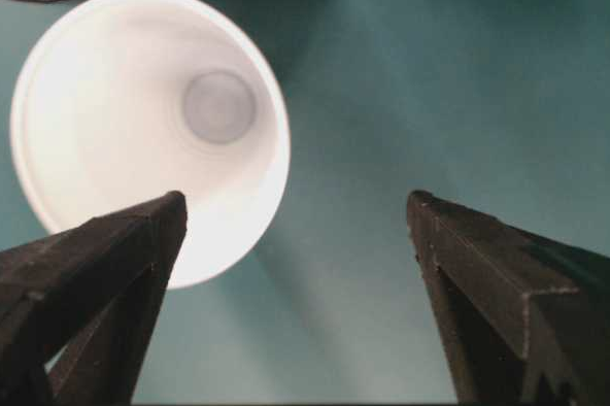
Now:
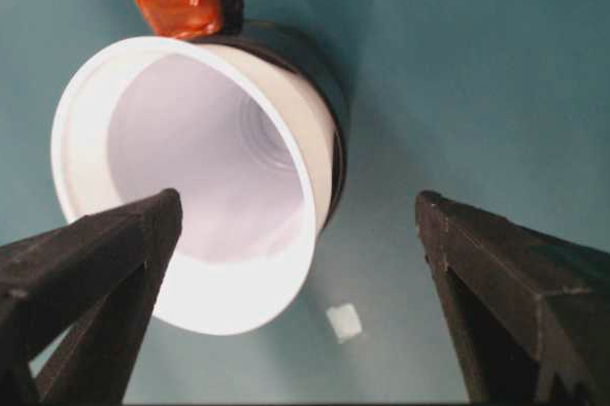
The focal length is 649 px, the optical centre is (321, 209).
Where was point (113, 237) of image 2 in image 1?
on the gripper
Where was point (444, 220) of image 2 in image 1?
on the gripper
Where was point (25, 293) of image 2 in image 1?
on the gripper
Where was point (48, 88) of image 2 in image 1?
out of view
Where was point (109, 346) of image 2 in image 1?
on the gripper
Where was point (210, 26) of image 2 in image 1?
out of view
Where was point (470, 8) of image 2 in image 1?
out of view
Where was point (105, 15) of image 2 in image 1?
out of view
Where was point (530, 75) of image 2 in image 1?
out of view
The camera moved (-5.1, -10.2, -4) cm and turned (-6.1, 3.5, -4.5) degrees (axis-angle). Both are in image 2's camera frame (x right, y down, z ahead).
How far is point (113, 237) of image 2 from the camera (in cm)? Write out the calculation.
In image 1: it moves with the camera, so can't triangulate
Depth by eye ≈ 8.9 cm
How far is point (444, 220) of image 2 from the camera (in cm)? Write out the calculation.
In image 1: it moves with the camera, so can't triangulate
Depth by eye ≈ 10.4 cm
